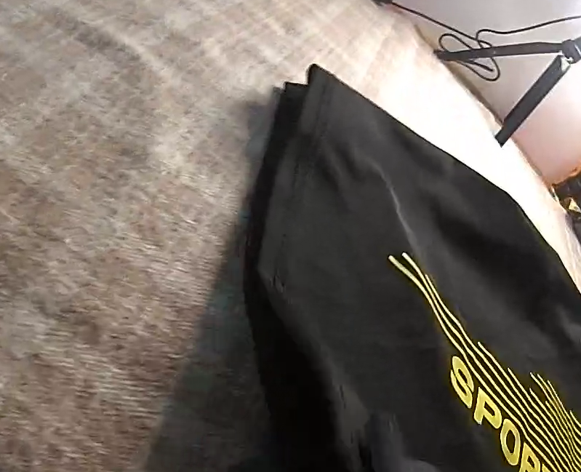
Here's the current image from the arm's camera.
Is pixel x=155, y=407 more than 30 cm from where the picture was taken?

no

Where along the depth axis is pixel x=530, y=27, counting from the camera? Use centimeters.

49.0 cm

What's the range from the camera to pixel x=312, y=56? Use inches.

10.6 in

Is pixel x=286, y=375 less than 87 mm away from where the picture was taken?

no

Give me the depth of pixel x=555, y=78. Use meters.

0.449 m

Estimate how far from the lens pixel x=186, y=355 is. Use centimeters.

12.1 cm

